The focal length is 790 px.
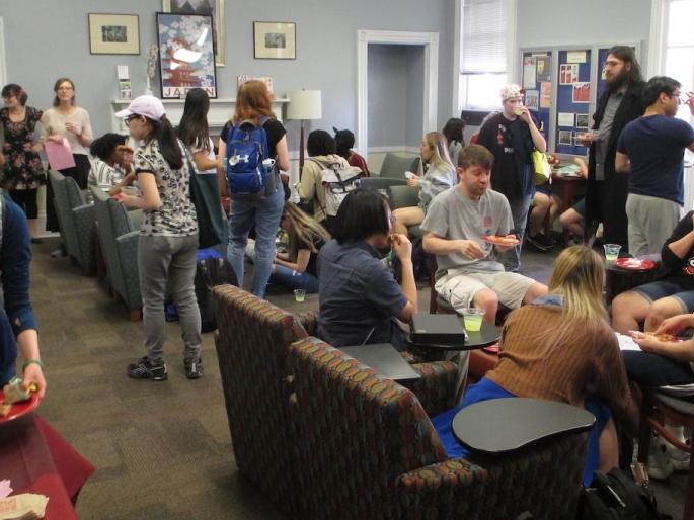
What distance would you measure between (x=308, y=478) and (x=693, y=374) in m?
1.44

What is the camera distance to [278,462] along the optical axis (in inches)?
114

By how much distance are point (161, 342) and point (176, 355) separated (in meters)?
0.42

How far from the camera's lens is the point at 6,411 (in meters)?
1.80

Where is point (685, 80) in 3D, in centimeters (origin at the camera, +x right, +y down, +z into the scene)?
(298, -158, 683)

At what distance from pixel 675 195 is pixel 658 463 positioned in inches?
88.1

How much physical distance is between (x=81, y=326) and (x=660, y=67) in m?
5.36

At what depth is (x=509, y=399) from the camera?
2.25 m

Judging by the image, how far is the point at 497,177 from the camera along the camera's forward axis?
5931 millimetres

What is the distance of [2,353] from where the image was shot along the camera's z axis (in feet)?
6.64

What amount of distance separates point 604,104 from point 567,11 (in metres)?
2.56

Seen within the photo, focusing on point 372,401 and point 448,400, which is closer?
point 372,401

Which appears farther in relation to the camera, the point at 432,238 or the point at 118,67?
the point at 118,67

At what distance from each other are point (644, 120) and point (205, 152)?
280 cm

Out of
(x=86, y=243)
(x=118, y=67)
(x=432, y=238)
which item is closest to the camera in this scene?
(x=432, y=238)

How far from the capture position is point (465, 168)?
13.0ft

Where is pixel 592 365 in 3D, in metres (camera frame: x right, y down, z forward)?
(0.77, 0.33, 2.45)

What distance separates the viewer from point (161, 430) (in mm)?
3688

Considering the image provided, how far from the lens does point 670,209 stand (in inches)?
188

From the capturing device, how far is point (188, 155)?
13.4ft

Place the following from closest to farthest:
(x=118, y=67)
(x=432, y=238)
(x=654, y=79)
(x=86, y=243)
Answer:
(x=432, y=238)
(x=654, y=79)
(x=86, y=243)
(x=118, y=67)

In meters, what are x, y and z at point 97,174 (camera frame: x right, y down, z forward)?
(-2.05, -0.71, 6.56)

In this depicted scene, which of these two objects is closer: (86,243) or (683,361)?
(683,361)
